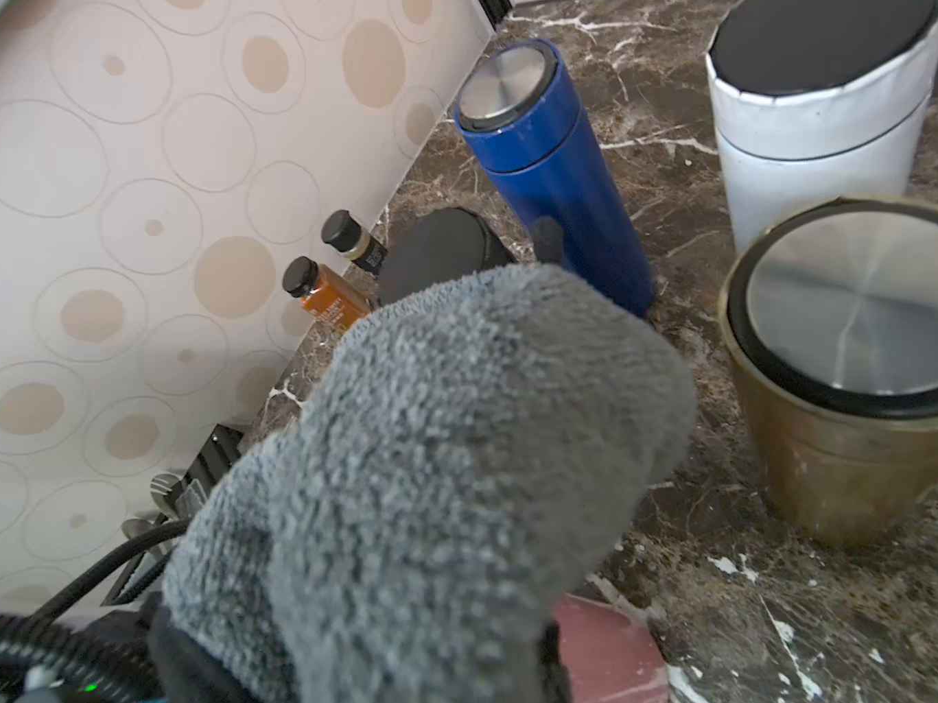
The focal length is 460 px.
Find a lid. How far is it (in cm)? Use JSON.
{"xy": [509, 80], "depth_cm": 23.9}
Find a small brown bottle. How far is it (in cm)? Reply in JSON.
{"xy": [344, 234], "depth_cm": 49.5}
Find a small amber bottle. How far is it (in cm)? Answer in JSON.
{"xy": [326, 294], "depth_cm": 50.8}
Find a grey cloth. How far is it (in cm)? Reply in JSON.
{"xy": [381, 551], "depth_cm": 5.6}
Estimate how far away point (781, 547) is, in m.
0.27
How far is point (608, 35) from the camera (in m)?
0.54
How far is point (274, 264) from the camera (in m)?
0.63
